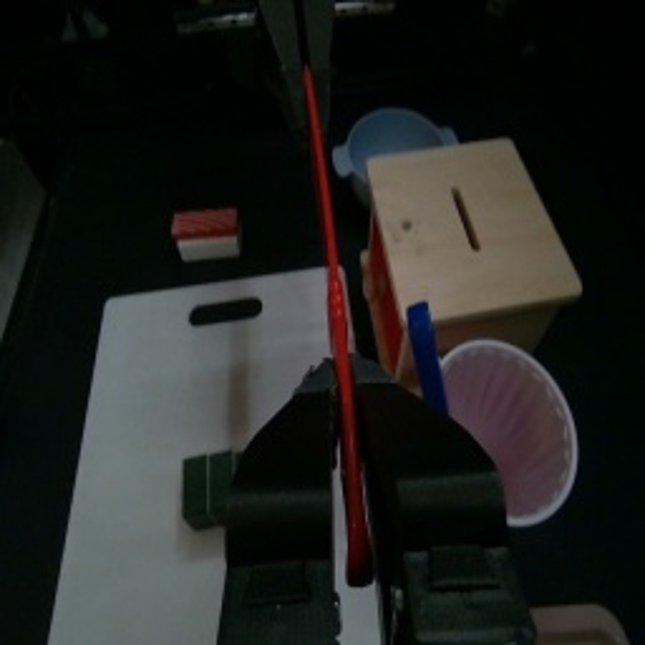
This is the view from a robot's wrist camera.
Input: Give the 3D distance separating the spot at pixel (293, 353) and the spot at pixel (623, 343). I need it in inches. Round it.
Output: 14 inches
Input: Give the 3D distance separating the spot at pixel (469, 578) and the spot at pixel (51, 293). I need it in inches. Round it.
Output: 20 inches
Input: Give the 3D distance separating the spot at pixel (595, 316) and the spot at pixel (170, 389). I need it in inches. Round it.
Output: 18 inches
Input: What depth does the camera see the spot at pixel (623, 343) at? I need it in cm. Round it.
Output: 42 centimetres
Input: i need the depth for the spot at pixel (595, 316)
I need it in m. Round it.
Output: 0.43 metres
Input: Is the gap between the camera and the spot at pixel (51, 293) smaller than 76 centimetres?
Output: yep
